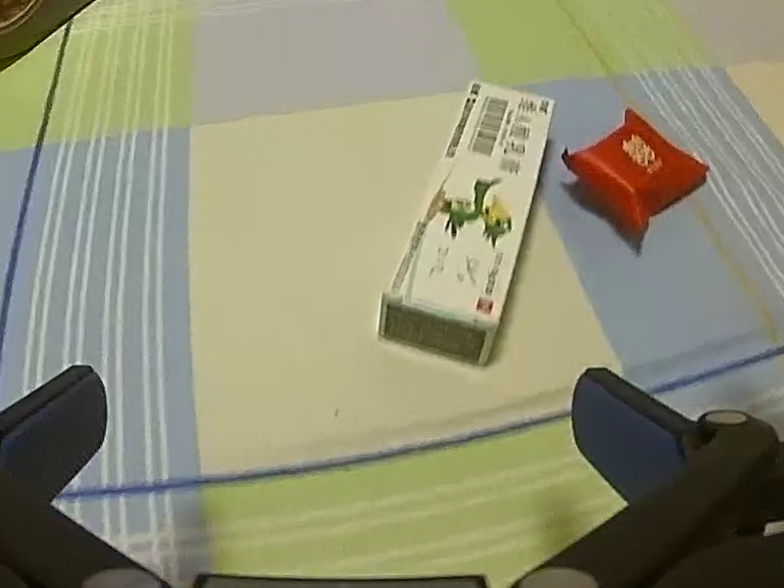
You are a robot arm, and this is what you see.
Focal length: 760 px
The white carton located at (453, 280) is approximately 3.5 cm in width.
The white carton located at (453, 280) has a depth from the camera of 23.5 cm.
